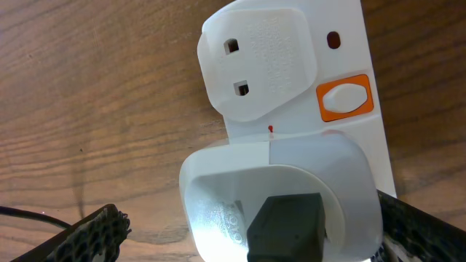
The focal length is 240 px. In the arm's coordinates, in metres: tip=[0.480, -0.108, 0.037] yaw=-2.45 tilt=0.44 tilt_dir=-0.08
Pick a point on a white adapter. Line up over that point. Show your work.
White adapter: at (284, 54)
Going straight down, the gripper lands at: (230, 216)
Offset right in the picture ≈ 0.017 m
Offset up in the picture ≈ 0.065 m
Picture right, in the arm's axes = (cos(yaw), sin(yaw)) = (cos(-2.45), sin(-2.45)) = (-0.770, -0.638)
Picture up, in the arm's axes = (-sin(yaw), cos(yaw)) = (0.638, -0.770)
Move = offset right · picture right + offset up · picture up = 0.017 · (-0.770, -0.638) + 0.065 · (0.638, -0.770) = (0.028, -0.061) m
New position = tip + move = (0.480, -0.108) + (0.028, -0.061) = (0.508, -0.169) m
Distance to move = √(0.028² + (-0.061)²) = 0.067 m
Lined up already (within 0.02 m)? 0.067 ≥ 0.02, so no
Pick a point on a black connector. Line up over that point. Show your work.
Black connector: at (287, 228)
Going straight down, the gripper lands at: (230, 216)
Offset right in the picture ≈ 0.025 m
Offset up in the picture ≈ 0.018 m, after correcting for the viewing angle (in raw pixels, the point is below the landing spot)
Picture right, in the arm's axes = (cos(yaw), sin(yaw)) = (cos(-2.45), sin(-2.45)) = (-0.770, -0.638)
Picture up, in the arm's axes = (-sin(yaw), cos(yaw)) = (0.638, -0.770)
Move = offset right · picture right + offset up · picture up = 0.025 · (-0.770, -0.638) + 0.018 · (0.638, -0.770) = (-0.008, -0.030) m
New position = tip + move = (0.480, -0.108) + (-0.008, -0.030) = (0.472, -0.138) m
Distance to move = √((-0.008)² + (-0.030)²) = 0.031 m
Lined up already (within 0.02 m)? 0.031 ≥ 0.02, so no
